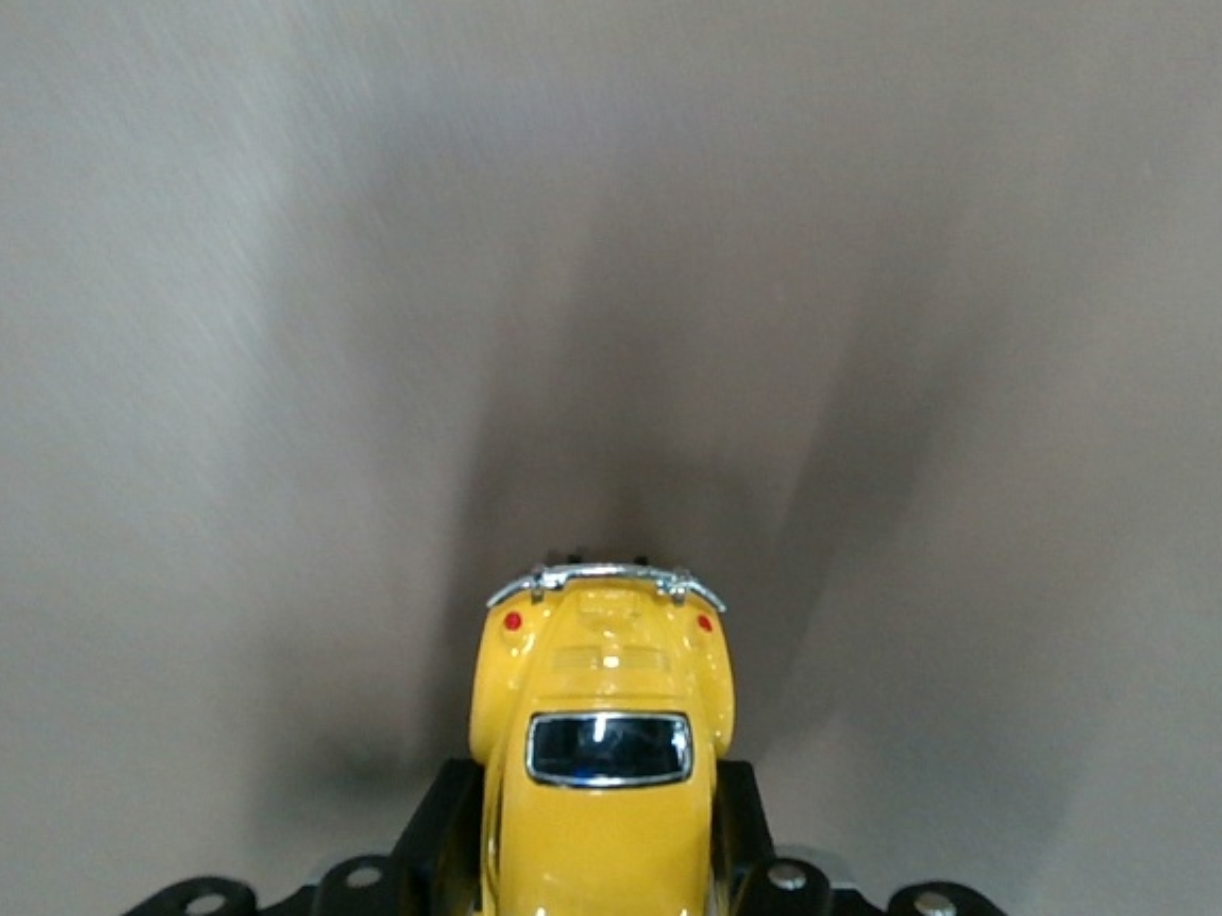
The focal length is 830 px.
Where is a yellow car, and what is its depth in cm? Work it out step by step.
Pixel: (602, 693)
Edge pixels: (484, 778), (714, 782)
Span in the image = √((714 − 484)² + (782 − 778)²) = 230 px
True span ≈ 3.7 cm
Depth = focal length × true span ÷ span in the image = 830 × 3.7 ÷ 230 = 13.4 cm
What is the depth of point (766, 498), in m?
0.16
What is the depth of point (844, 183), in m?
0.15
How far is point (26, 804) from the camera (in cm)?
14.9
